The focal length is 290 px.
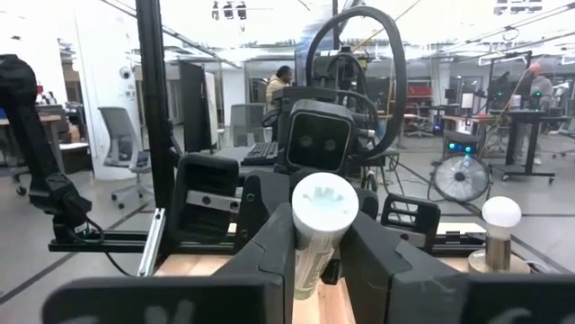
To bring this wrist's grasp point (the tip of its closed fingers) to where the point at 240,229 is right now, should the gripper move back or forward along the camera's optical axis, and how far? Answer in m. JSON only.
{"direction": "forward", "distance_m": 0.083}

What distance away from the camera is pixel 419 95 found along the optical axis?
459.1 cm

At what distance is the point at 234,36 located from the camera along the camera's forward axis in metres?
4.354

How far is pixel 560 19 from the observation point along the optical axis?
420.1 centimetres

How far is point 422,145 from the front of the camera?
455.4 centimetres

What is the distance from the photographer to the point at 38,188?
61.6 cm

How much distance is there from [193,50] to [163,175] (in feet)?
13.915

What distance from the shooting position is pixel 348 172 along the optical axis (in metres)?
0.232

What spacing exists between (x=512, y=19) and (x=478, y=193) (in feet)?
10.036

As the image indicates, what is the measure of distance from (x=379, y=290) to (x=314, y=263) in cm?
3.2

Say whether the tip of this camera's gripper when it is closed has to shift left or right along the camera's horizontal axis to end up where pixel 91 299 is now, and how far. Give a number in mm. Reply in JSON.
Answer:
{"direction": "left", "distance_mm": 35}

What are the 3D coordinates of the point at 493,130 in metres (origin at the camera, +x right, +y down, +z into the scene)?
(2.744, -0.436, 3.878)

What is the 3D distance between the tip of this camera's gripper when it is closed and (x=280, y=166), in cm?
12.9

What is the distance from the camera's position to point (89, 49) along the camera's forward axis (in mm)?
3608

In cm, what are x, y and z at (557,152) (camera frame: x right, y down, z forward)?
(400.7, -16.3, 431.3)

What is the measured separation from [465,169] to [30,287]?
12.883 ft

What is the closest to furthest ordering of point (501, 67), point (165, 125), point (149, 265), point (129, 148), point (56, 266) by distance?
point (149, 265)
point (165, 125)
point (56, 266)
point (129, 148)
point (501, 67)

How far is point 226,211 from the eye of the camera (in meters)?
0.211

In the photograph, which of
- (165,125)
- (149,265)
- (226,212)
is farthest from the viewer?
(165,125)

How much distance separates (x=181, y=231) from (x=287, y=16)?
4.725 meters

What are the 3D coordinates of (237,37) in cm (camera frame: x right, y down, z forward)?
(-77.2, -189.1, 436.5)

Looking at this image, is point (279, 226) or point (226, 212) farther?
point (226, 212)

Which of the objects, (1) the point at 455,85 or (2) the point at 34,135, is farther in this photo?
(1) the point at 455,85

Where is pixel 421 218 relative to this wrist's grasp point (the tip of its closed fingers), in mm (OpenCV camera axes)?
(84, 21, 98)

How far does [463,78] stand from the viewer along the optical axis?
14.670 ft

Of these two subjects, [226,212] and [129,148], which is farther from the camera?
[129,148]

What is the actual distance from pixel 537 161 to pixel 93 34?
636.9 cm
